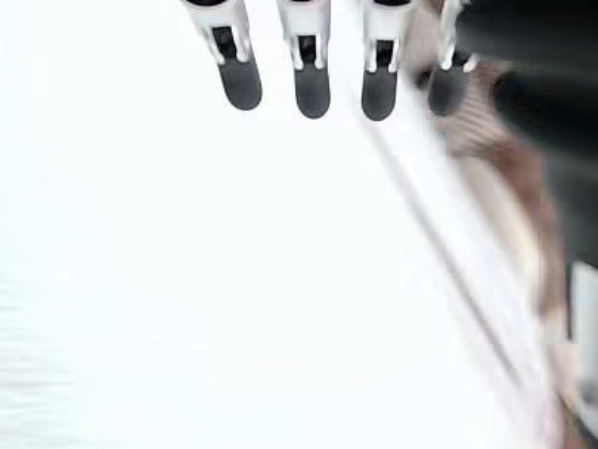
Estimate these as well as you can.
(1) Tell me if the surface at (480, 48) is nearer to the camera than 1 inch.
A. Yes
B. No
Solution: B
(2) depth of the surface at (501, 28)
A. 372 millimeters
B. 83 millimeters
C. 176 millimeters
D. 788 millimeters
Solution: B
